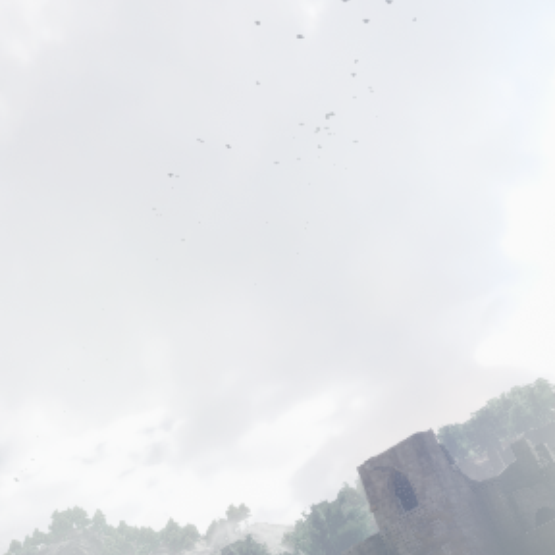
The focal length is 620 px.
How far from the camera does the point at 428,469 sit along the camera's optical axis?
39585 millimetres

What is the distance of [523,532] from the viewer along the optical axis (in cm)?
3944

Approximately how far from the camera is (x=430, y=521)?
38.6 meters

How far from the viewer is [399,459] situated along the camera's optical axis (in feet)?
136

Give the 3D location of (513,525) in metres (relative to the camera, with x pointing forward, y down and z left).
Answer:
(39.07, 16.55, -15.83)

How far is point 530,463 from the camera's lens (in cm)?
4510

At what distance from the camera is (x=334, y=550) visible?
72.4 meters

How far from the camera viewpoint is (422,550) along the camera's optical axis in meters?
38.6

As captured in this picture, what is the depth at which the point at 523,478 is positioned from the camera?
45366mm

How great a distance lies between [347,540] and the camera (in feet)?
237
